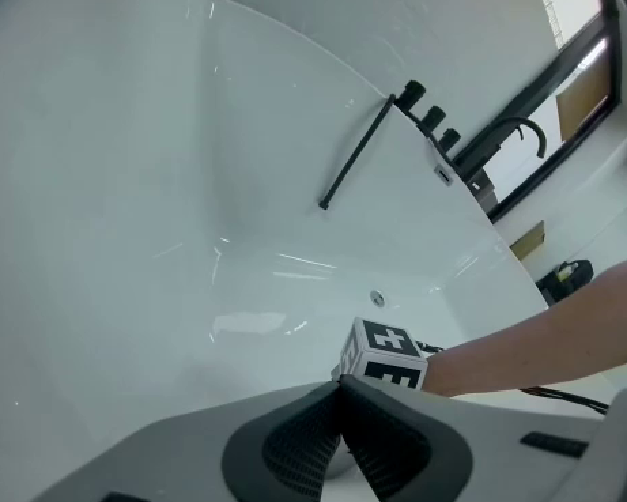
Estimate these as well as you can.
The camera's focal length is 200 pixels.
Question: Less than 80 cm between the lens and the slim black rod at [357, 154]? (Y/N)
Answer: Y

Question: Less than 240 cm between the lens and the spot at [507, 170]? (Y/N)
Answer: Y

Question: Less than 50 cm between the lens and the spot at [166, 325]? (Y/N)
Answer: Y

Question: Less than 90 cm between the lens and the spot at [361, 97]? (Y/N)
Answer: Y

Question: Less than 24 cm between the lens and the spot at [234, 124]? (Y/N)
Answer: N

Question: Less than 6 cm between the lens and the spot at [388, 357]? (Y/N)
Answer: N

